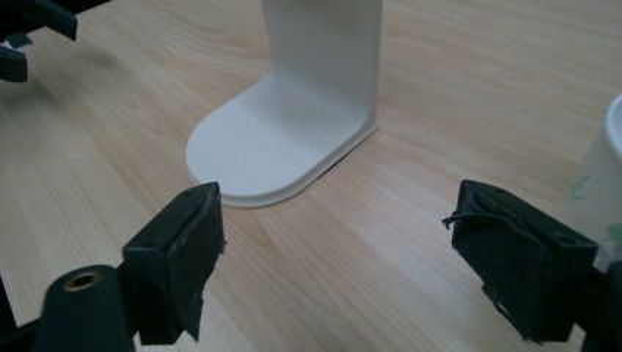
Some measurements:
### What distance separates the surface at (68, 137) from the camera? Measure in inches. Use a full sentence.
The camera is separated from the surface at (68, 137) by 10.3 inches.

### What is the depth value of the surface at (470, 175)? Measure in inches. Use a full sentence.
The surface at (470, 175) lies at roughly 7.8 inches from the camera.

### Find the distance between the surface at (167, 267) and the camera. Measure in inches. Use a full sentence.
The distance from the camera to the surface at (167, 267) comes out to 2.5 inches.

